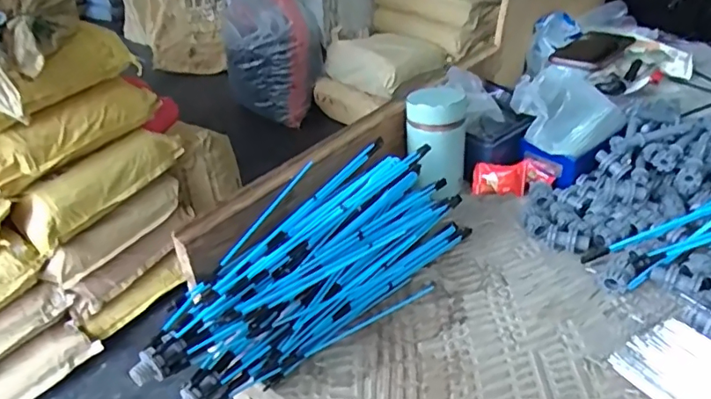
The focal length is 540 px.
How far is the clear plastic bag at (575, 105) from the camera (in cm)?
62.0
